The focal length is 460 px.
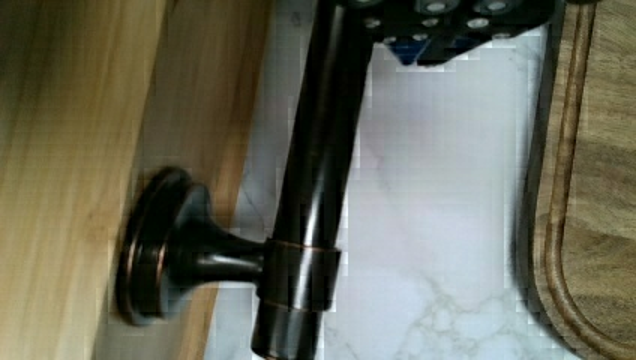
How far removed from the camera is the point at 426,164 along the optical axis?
0.234 meters

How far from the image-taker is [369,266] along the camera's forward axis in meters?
0.230

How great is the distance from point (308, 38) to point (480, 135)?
100 mm

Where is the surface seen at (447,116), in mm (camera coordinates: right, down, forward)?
(63, -30, 236)

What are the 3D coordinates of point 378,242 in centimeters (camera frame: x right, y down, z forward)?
(2.7, 3.4, 23.1)

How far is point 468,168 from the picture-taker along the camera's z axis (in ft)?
0.768

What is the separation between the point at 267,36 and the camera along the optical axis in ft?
0.757

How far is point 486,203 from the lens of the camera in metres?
0.233

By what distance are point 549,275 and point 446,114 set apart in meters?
0.091

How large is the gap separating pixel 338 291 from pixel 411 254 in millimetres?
41

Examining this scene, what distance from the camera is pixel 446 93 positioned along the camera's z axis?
0.237 metres

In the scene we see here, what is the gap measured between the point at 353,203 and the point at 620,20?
6.26 inches

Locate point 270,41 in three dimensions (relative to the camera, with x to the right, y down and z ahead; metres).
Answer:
(-0.027, -0.067, 0.232)

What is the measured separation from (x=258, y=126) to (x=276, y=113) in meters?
0.011

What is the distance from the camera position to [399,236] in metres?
0.231

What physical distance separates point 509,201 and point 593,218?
3.8cm

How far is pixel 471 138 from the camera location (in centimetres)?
23.5

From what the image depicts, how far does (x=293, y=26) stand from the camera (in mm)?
232
